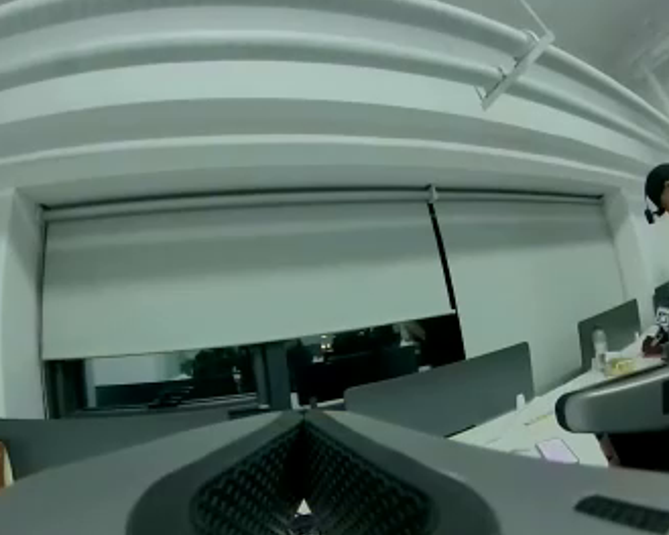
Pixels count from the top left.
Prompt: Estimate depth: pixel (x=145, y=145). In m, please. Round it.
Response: Roughly 0.94 meters.

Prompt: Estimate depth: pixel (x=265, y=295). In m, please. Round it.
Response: Roughly 1.15 meters.

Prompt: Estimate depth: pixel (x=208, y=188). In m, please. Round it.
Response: Roughly 1.11 meters.

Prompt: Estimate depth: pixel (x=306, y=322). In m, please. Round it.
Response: Roughly 1.17 meters.

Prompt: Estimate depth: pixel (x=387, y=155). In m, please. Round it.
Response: Roughly 1.21 meters.

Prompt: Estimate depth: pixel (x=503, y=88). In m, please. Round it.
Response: Roughly 1.08 meters.

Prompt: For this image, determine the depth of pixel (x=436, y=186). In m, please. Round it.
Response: Approximately 1.46 meters.

